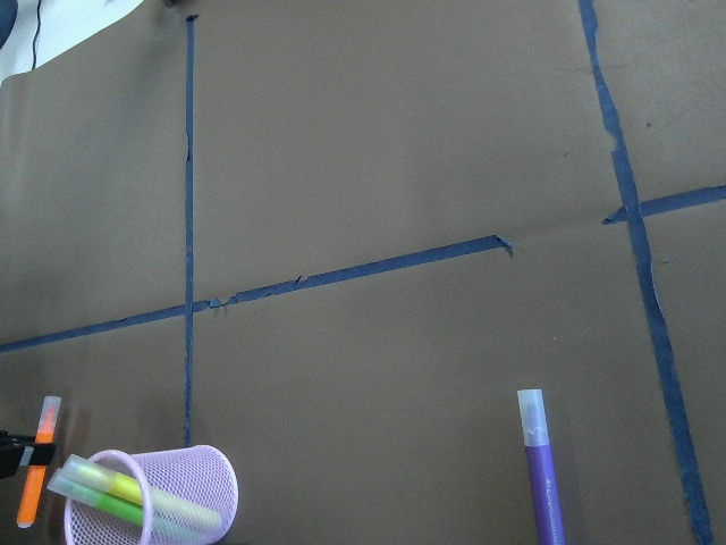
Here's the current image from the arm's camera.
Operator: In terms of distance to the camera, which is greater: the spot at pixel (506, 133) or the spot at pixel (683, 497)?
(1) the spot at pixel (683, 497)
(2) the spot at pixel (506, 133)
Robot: 2
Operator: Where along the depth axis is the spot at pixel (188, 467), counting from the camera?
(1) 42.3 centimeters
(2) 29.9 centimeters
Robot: 1
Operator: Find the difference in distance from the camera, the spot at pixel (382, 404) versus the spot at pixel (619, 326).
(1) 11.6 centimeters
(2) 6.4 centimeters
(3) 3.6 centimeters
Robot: 2
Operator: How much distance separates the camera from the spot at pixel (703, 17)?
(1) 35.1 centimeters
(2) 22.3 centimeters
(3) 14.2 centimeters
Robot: 1
